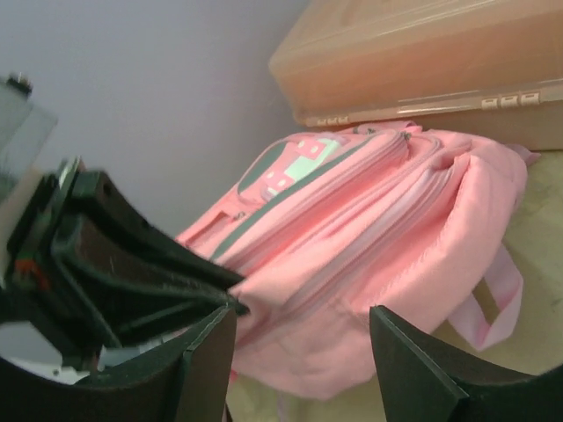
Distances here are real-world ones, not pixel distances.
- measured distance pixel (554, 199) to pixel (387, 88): 234 mm
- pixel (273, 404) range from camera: 470 mm
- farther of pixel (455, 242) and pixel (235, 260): Pixel (235, 260)
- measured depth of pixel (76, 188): 197 mm
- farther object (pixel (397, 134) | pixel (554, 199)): Pixel (554, 199)
